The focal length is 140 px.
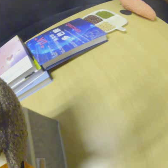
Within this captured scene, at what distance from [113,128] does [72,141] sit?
0.118 metres

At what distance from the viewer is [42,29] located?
74.5 cm

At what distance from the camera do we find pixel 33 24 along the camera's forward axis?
69.8cm

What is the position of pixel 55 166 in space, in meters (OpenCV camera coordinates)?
(-0.044, 0.195, 0.243)

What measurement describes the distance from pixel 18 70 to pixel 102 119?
29.6cm

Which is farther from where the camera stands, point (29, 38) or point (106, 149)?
point (29, 38)

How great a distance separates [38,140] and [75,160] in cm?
15.6

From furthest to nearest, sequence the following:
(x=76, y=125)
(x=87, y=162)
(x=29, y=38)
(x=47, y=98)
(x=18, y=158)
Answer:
(x=29, y=38) > (x=47, y=98) > (x=76, y=125) > (x=87, y=162) > (x=18, y=158)

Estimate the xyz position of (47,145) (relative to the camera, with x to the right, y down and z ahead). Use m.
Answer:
(-0.066, 0.142, 0.250)

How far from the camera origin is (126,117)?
0.349 meters

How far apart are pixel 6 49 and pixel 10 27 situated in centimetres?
26.7

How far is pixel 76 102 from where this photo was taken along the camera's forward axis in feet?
1.325

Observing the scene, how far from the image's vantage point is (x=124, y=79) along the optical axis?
15.76 inches

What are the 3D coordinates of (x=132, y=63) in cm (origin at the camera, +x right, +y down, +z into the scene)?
(15.7, -7.8, 41.6)

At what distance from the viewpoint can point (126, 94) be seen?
37.9 cm

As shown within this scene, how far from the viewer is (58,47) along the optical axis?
443 millimetres

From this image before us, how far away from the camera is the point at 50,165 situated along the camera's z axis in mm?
221

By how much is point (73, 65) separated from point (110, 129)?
254 millimetres

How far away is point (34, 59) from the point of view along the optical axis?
0.436m

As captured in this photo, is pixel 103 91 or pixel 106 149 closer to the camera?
pixel 106 149

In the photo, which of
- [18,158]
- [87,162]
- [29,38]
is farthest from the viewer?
[29,38]

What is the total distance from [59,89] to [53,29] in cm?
28.3

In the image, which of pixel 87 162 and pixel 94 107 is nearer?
pixel 87 162
